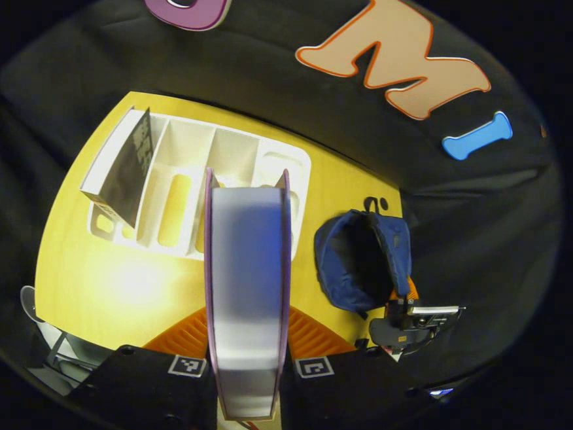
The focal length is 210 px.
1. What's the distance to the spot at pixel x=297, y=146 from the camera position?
0.616 metres
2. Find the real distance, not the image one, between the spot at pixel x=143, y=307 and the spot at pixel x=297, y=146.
0.641 metres
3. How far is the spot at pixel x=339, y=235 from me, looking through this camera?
0.580 metres
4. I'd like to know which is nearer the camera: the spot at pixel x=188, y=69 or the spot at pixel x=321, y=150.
The spot at pixel x=188, y=69
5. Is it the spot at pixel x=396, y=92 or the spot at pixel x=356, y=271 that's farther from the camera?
The spot at pixel x=356, y=271
